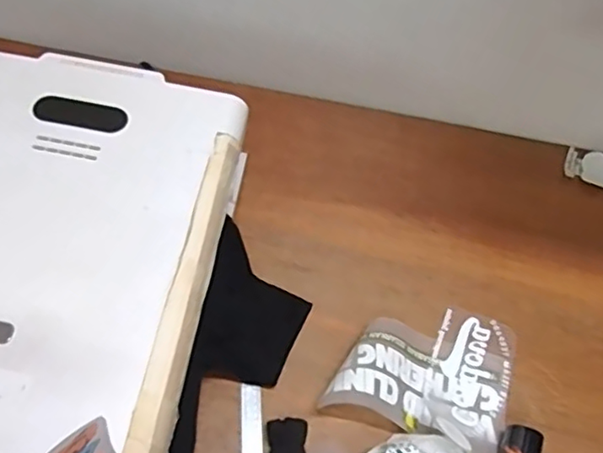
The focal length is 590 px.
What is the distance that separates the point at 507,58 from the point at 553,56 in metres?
0.073

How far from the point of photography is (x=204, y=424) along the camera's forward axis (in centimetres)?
74.5

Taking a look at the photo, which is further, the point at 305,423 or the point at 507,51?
the point at 507,51

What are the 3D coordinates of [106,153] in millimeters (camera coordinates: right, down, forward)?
(-244, -92, 730)

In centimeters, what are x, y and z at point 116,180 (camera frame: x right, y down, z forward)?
(-22.6, -5.7, 71.1)

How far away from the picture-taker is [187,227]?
27.19 inches

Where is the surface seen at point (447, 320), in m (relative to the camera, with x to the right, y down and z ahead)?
(0.206, 0.137, 0.872)

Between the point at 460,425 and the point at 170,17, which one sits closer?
the point at 460,425

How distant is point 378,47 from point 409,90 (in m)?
0.104

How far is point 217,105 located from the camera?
0.787 metres

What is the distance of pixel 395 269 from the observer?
35.73 inches

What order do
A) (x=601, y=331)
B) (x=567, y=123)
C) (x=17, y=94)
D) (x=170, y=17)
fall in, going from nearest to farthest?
(x=17, y=94), (x=601, y=331), (x=170, y=17), (x=567, y=123)

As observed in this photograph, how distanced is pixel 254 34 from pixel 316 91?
6.07 inches

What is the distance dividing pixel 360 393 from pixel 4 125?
1.818 ft

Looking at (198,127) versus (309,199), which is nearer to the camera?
(198,127)

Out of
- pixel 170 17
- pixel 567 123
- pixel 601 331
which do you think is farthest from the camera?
pixel 567 123

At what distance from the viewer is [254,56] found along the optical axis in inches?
41.12

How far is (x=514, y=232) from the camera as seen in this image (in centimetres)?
97.1

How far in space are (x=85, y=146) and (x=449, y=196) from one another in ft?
1.898

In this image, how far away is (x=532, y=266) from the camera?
939 millimetres

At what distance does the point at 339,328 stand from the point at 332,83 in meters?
0.468

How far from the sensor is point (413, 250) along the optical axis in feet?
3.049

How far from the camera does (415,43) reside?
41.73 inches
